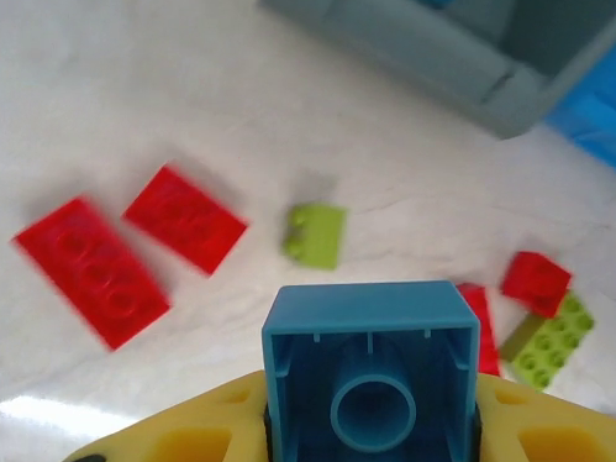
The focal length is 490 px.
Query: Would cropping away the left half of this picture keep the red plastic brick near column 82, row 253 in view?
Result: no
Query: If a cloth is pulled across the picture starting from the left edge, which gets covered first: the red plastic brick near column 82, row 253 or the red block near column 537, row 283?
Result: the red plastic brick
